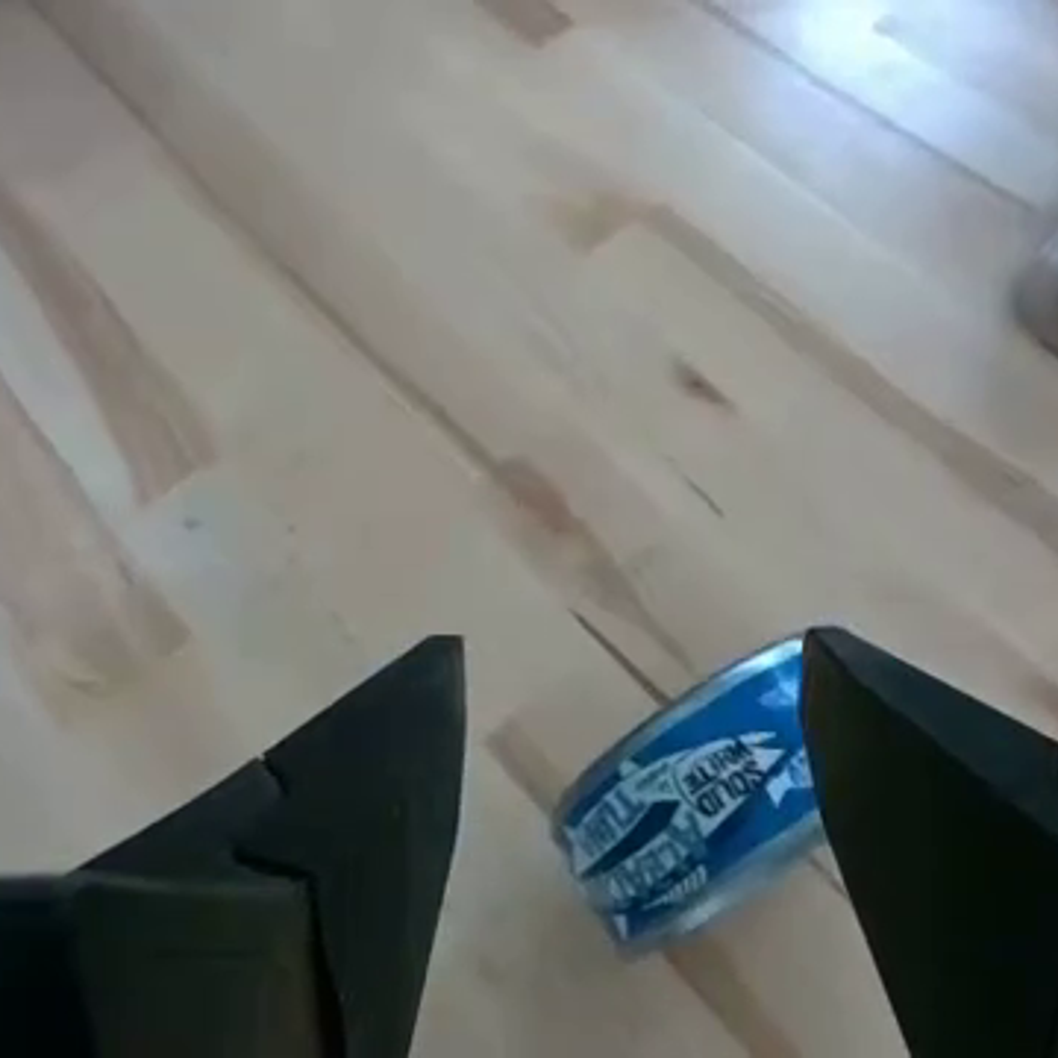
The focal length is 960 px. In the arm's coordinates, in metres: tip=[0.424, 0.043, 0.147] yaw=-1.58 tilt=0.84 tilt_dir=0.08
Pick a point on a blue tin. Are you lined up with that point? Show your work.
Blue tin: pixel (689, 818)
Where the gripper would land if it went straight down: (656, 812)
Offset right in the image ~ 0.006 m
Offset up in the image ~ -0.001 m
Image right, in the arm's axes = (cos(yaw), sin(yaw)) = (cos(-1.58), sin(-1.58)) = (-0.009, -1.000)
Image up, in the arm's axes = (-sin(yaw), cos(yaw)) = (1.000, -0.009)
Move = offset right * image right + offset up * image up = 0.006 * (-0.009, -1.000) + (-0.001) * (1.000, -0.009) = (-0.001, -0.006) m
New position = tip + move = (0.424, 0.043) + (-0.001, -0.006) = (0.423, 0.037) m
Length of the move = sqrt((-0.001)**2 + (-0.006)**2) = 0.006 m
Lined up (within 0.02 m)? 0.006 < 0.02, so yes
